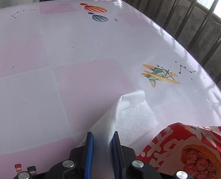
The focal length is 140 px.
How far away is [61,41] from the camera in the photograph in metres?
0.215

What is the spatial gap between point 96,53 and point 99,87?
0.068m

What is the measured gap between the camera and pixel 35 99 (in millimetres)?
139

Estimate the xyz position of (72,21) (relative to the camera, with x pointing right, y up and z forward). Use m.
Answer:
(-0.076, 0.145, 0.271)

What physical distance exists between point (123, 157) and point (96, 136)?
0.035 m

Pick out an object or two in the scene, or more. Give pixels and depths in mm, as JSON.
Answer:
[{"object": "pink desk", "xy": [18, 85], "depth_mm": 143}]

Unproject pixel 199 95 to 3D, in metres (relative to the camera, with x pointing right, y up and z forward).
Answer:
(0.155, -0.007, 0.215)

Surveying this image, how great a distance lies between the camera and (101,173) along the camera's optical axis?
0.307 feet

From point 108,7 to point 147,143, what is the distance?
0.393 metres

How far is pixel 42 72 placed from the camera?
16.5cm

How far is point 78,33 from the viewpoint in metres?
0.243

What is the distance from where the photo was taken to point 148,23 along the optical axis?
36.7 centimetres

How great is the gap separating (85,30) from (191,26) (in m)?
0.928

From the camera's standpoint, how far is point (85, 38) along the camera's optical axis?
235 millimetres

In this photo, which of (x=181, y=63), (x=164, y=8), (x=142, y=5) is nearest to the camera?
(x=181, y=63)

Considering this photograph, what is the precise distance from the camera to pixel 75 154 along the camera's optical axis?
0.085m

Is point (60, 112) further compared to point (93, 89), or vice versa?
point (93, 89)

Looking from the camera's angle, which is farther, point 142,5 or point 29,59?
point 142,5
